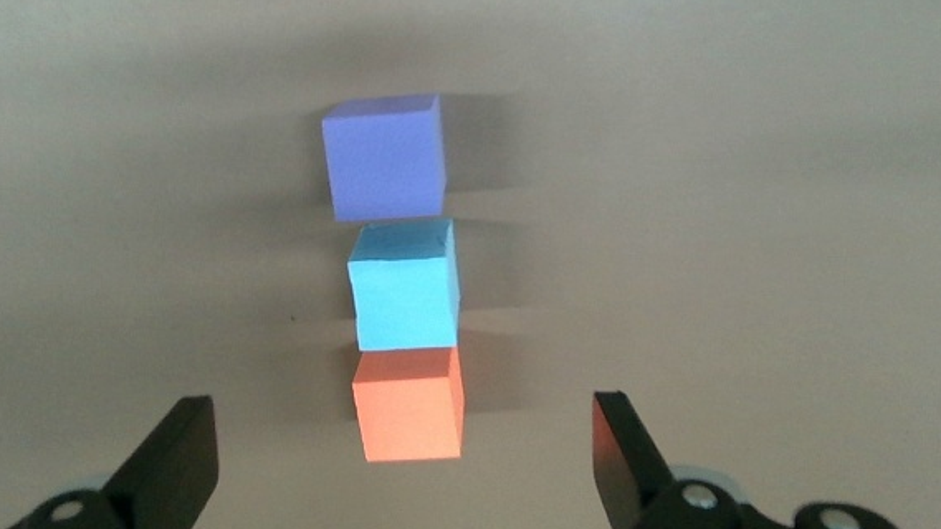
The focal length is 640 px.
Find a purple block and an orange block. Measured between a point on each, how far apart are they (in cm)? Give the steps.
Purple block: pixel (386, 156), depth ≈ 35.1 cm
Orange block: pixel (409, 402), depth ≈ 39.9 cm
Difference across the image ≈ 15.3 cm
Depth difference = 39.9 − 35.1 = 4.8 cm
Distance = √(difference across the image² + depth difference²) = √(15.3² + 4.8²) = 16.0 cm
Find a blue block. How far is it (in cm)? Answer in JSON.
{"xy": [404, 281], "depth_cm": 37.2}
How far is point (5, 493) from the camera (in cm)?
51.7
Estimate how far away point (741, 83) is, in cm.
38.5
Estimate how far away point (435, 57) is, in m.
0.392
